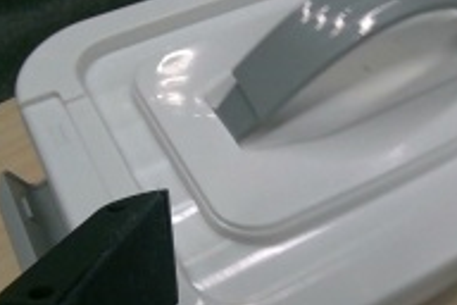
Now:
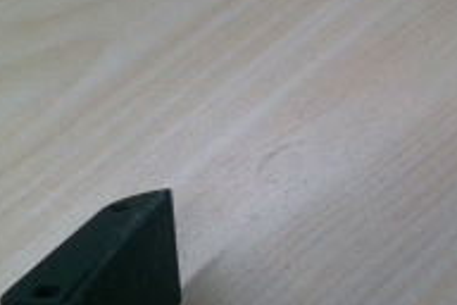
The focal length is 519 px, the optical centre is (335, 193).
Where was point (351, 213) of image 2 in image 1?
out of view
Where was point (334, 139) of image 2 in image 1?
out of view
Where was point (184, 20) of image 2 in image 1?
out of view
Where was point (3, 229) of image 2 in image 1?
out of view
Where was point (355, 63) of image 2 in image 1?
out of view
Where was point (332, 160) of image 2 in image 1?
out of view
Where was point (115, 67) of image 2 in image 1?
out of view
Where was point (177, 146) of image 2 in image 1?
out of view
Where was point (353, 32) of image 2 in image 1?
out of view
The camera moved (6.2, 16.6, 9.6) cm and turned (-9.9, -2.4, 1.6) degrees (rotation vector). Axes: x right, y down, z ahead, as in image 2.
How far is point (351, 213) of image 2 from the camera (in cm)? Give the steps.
Match in image 1: out of view, so can't triangulate
Estimated depth ~ 11.3 cm
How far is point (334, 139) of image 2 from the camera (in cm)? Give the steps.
Match in image 1: out of view, so can't triangulate
Estimated depth ~ 12.2 cm
